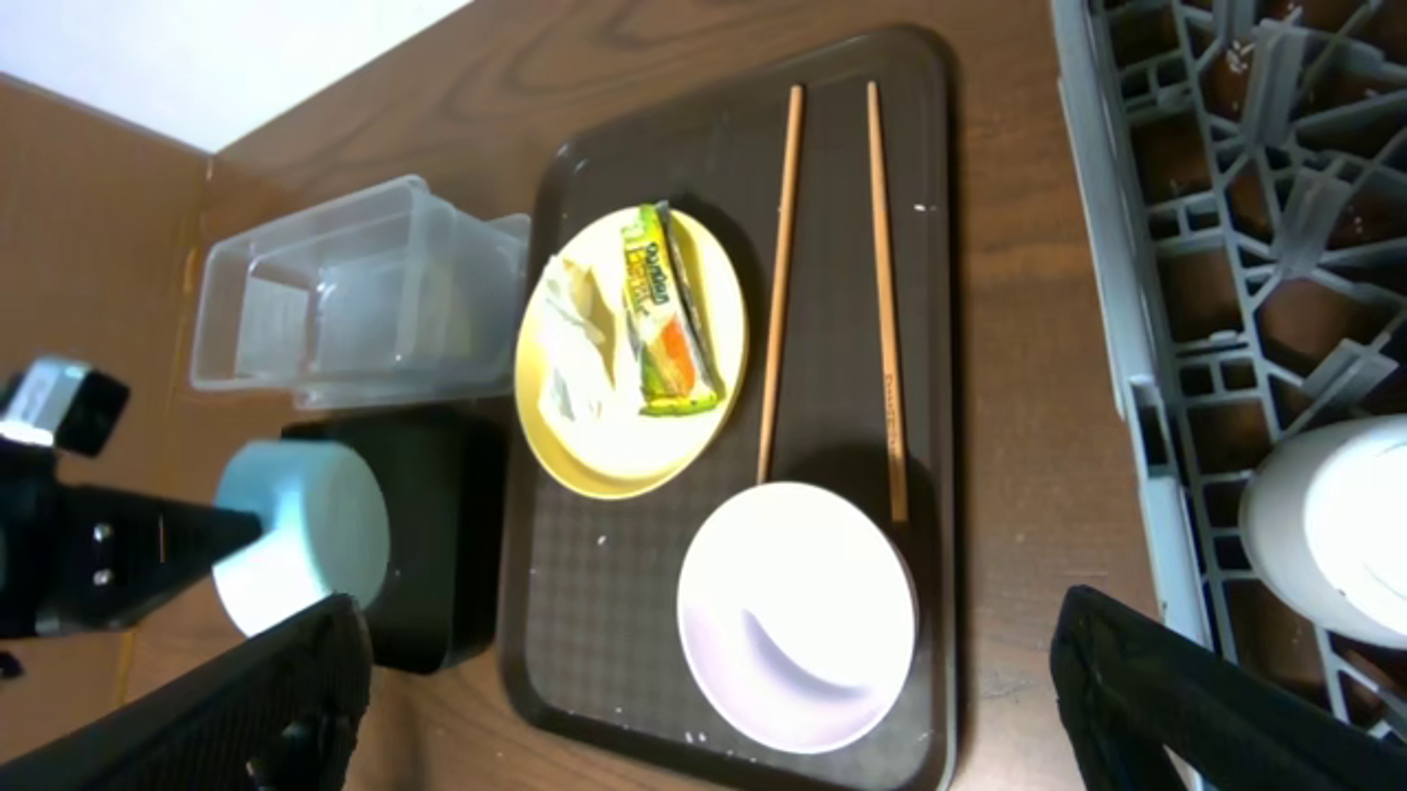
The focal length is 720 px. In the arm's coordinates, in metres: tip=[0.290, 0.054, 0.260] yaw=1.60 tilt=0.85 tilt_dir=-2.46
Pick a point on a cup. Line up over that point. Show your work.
Cup: pixel (1331, 528)
Spot straight below the gripper: (1046, 580)
Error right in the image ≈ 0.086 m
Error up in the image ≈ 0.019 m
Image right, in the arm's axes = (cos(yaw), sin(yaw)) = (cos(1.60), sin(1.60)) = (-0.029, 1.000)
Image up, in the arm's axes = (-sin(yaw), cos(yaw)) = (-1.000, -0.029)
Move = error right × image right + error up × image up = 0.086 × (-0.029, 1.000) + 0.019 × (-1.000, -0.029) = (-0.021, 0.085) m
New position = tip + move = (0.290, 0.054) + (-0.021, 0.085) = (0.269, 0.139) m
Length of the move = √((-0.021)² + 0.085²) = 0.088 m
Lined up already (within 0.02 m)? 0.088 ≥ 0.02, so no
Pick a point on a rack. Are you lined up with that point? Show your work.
Rack: pixel (1254, 198)
Spot straight below the gripper: (1046, 580)
Error right in the image ≈ 0.091 m
Error up in the image ≈ 0.148 m
Image right, in the arm's axes = (cos(yaw), sin(yaw)) = (cos(1.60), sin(1.60)) = (-0.029, 1.000)
Image up, in the arm's axes = (-sin(yaw), cos(yaw)) = (-1.000, -0.029)
Move = error right × image right + error up × image up = 0.091 × (-0.029, 1.000) + 0.148 × (-1.000, -0.029) = (-0.151, 0.087) m
New position = tip + move = (0.290, 0.054) + (-0.151, 0.087) = (0.139, 0.141) m
Length of the move = √((-0.151)² + 0.087²) = 0.174 m
Lined up (within 0.02 m)? 0.174 ≥ 0.02, so no
